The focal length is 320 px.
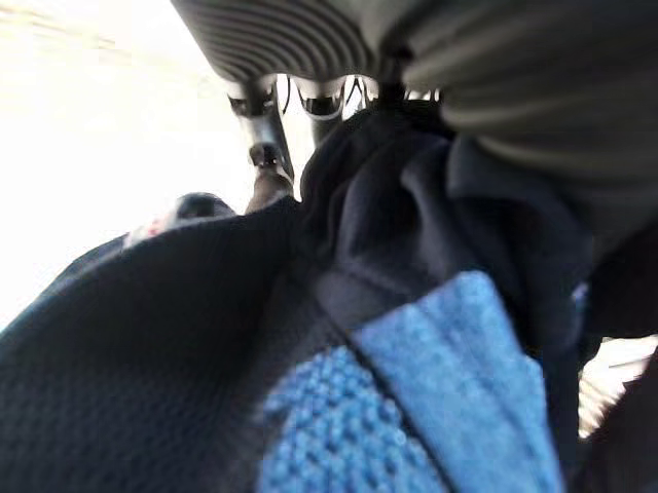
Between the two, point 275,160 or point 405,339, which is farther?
point 275,160

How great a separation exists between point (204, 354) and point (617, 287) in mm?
94

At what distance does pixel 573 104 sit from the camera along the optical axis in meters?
0.04

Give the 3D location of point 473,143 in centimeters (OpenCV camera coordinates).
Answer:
(2.6, -2.3, 6.1)

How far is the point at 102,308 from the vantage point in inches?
2.13

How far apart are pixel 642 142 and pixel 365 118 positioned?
0.214 ft

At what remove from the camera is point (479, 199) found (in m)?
0.06

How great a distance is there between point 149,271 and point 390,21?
61mm

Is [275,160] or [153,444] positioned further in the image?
[275,160]

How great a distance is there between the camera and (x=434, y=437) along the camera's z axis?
49 mm

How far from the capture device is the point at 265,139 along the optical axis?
0.12 metres

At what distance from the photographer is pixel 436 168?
0.07 metres

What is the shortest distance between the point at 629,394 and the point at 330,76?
10.2cm

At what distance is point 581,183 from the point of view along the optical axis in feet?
0.18

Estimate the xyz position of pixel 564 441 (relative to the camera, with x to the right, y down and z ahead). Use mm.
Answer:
(44, 34, 62)

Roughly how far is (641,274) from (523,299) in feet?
0.12

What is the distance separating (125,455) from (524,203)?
7.2 centimetres

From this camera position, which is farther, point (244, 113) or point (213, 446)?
point (244, 113)

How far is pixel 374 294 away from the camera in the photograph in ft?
0.20

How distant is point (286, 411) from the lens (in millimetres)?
50

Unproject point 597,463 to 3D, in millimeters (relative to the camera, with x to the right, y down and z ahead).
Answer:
(55, 42, 67)
